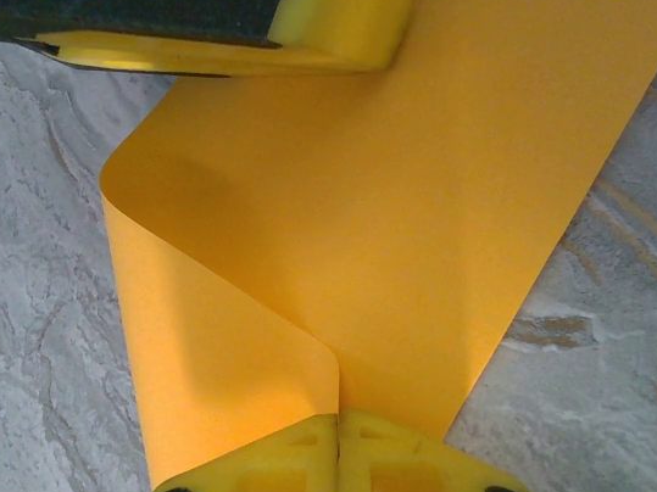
Which is nearer to us in this shot, pixel (45,89) or pixel (512,190)?
pixel (512,190)
Checking: how far is pixel (45,89) from the paper at (429,195)? Measure in centimetres. Leave out the unit.
12.8
Depth of the paper at (429,195) from the viewer? Measure in centimetres. Leave out the unit.
9.3
Checking: how far is pixel (223,108) from my camera right now? Measure in centimetres. Leave out the unit.
11.7
So how far away from us is pixel (352,283) in this picture? Measure in centimetres. Leave out the unit.
9.8
